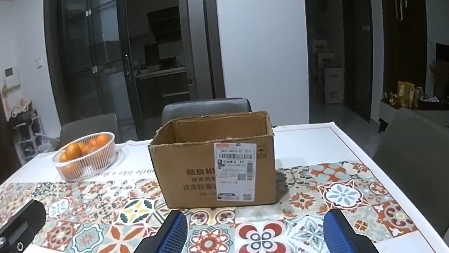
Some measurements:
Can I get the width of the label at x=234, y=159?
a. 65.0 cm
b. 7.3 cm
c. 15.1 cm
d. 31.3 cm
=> b
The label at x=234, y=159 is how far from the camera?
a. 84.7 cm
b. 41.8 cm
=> b
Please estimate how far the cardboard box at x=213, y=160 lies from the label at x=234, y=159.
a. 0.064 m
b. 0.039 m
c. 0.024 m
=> b
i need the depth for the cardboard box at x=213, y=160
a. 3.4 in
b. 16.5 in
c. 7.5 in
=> b
